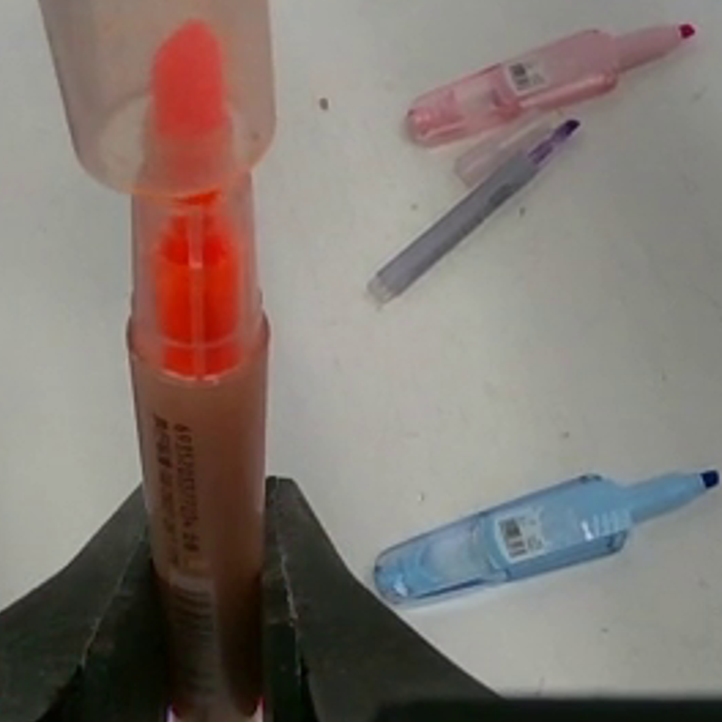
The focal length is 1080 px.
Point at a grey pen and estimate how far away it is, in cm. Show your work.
Position in the image: (518, 170)
Endpoints: (373, 297), (575, 121)
Span in pixels = √((575 − 373)² + (297 − 121)²) = 268 px
Actual span ≈ 10.6 cm
Distance = focal length × actual span ÷ span in pixels = 1080 × 10.6 ÷ 268 = 42.7 cm
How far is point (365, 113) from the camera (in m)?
0.46
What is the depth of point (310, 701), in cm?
7.5
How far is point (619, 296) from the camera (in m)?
0.39
